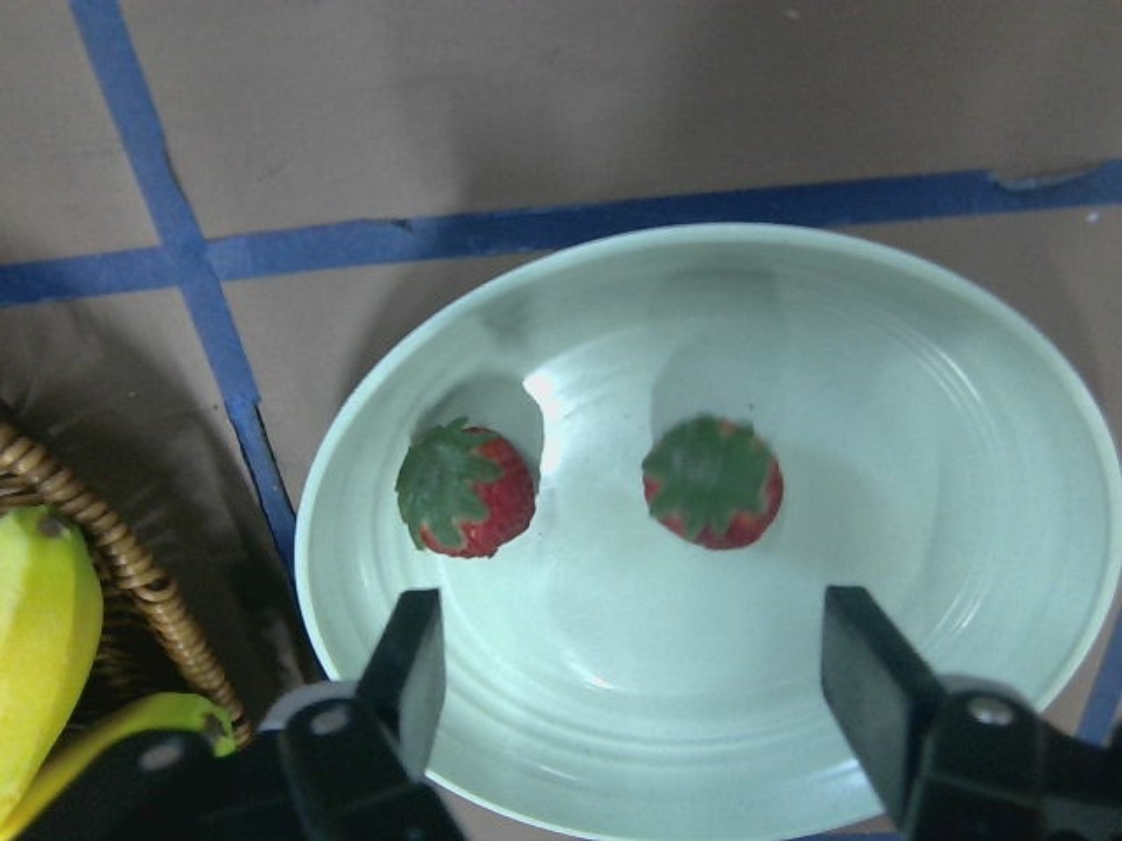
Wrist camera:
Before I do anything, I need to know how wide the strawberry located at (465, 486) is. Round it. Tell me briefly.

The span of the strawberry located at (465, 486) from edge to edge is 3 cm.

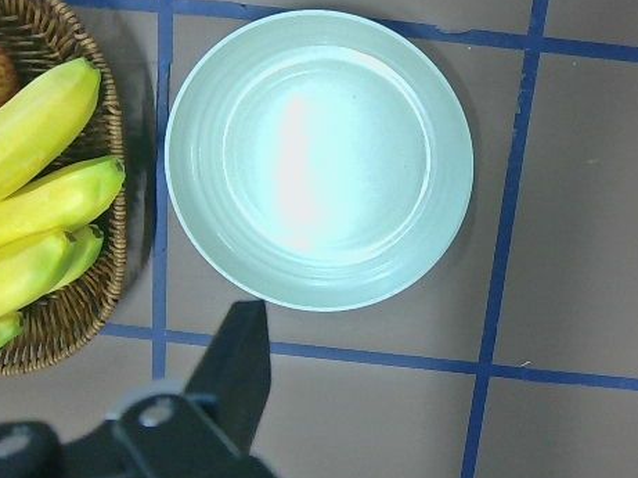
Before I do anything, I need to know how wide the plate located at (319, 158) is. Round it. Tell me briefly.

The span of the plate located at (319, 158) from edge to edge is 20 cm.

